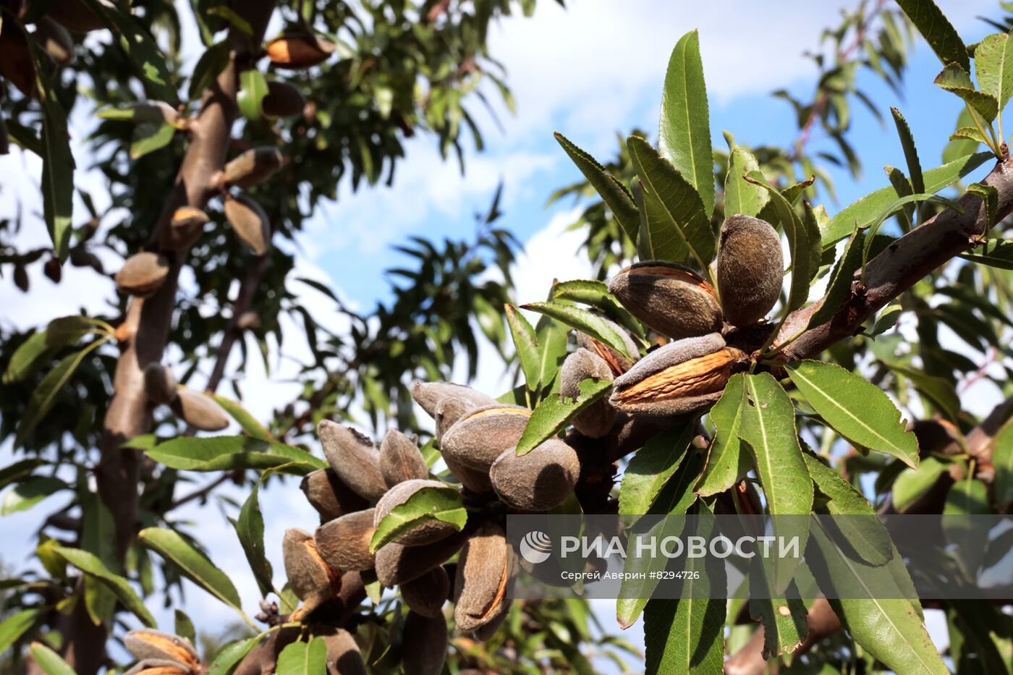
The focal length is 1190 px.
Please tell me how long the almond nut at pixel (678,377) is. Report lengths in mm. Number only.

36

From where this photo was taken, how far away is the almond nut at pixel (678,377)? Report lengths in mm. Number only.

307

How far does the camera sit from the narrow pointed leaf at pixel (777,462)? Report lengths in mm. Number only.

291

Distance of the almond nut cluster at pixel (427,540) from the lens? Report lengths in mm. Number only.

329

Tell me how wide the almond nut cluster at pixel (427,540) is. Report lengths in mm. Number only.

78

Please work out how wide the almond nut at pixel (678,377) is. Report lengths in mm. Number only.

18

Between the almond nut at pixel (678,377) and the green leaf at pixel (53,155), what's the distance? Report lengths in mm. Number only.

319

